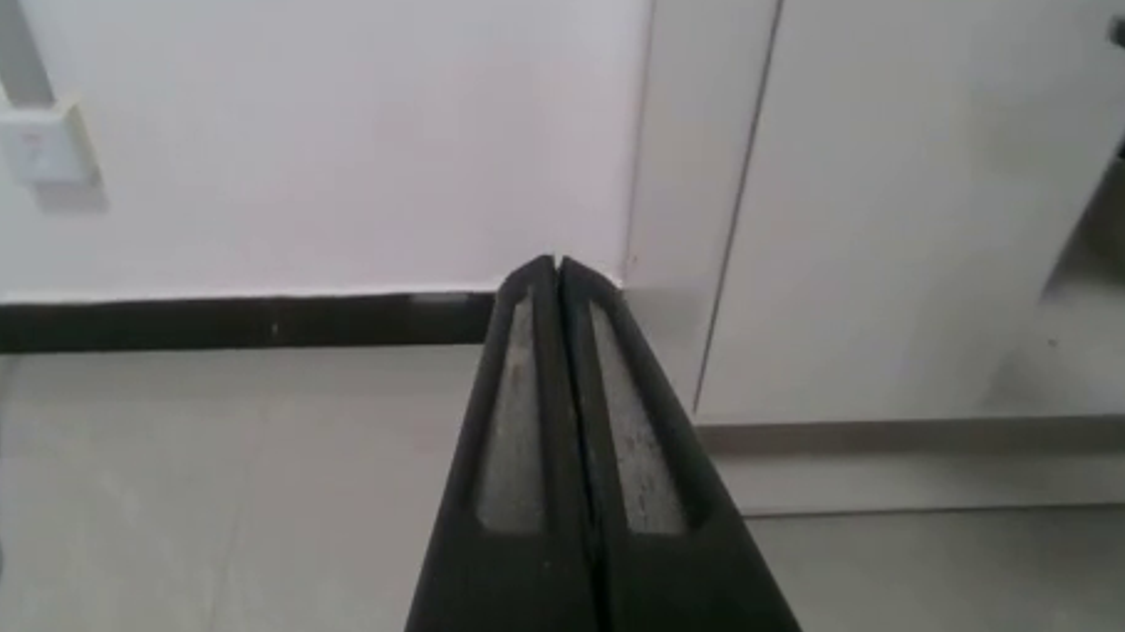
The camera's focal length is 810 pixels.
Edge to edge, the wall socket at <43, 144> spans 0.07 m.
